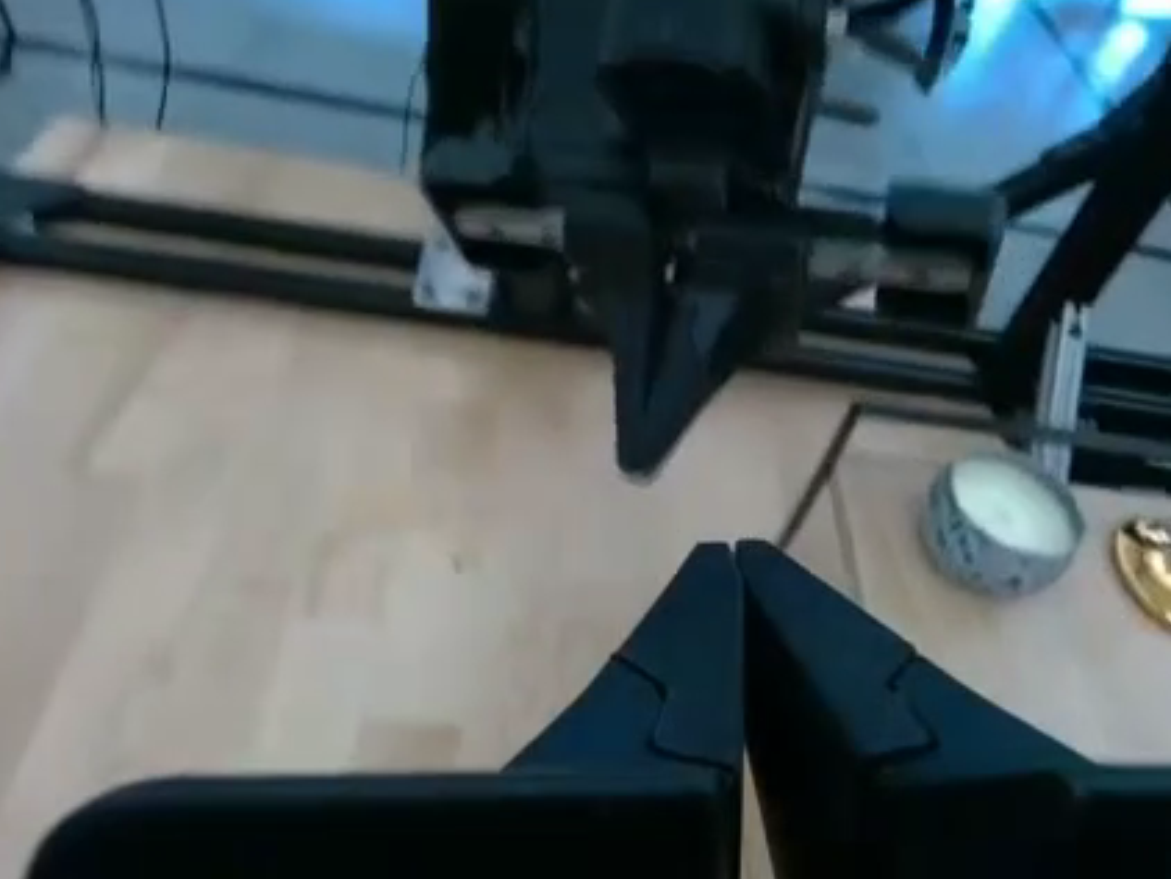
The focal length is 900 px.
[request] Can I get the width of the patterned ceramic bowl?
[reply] 5.9 centimeters.
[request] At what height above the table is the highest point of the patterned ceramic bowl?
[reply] 18.7 centimeters.
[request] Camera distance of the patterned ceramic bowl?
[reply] 36.0 centimeters.
